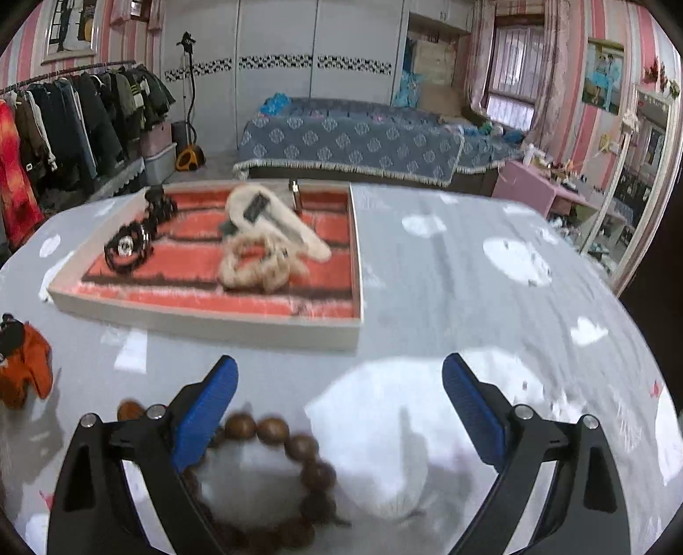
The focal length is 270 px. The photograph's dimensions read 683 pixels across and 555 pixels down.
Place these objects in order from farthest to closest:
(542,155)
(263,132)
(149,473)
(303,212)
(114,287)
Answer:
(542,155), (263,132), (303,212), (114,287), (149,473)

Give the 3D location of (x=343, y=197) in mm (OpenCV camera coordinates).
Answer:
(3, -108, 358)

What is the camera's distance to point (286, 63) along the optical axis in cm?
241.0

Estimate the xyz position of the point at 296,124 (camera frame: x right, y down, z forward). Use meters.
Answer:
(-0.231, -0.803, 1.248)

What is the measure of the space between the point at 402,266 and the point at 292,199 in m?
0.151

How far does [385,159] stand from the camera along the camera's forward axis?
1.444 metres

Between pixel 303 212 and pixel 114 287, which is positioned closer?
pixel 114 287

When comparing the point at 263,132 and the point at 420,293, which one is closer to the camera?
the point at 420,293

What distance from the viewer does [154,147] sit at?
2010 mm

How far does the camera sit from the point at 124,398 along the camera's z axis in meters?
0.136

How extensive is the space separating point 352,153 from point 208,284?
1.372 m

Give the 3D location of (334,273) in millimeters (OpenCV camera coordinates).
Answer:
(-7, -4, 257)

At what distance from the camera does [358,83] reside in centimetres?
269.8

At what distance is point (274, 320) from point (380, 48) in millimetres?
3610

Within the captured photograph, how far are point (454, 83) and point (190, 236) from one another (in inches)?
154.03

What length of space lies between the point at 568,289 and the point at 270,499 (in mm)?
379

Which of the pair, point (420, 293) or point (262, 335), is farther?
point (420, 293)

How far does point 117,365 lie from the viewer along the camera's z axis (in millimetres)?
154

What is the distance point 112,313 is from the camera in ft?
0.557

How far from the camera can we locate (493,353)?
0.627 feet

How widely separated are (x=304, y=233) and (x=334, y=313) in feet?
0.326

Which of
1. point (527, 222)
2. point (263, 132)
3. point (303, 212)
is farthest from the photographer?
point (263, 132)

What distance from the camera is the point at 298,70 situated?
8.177ft
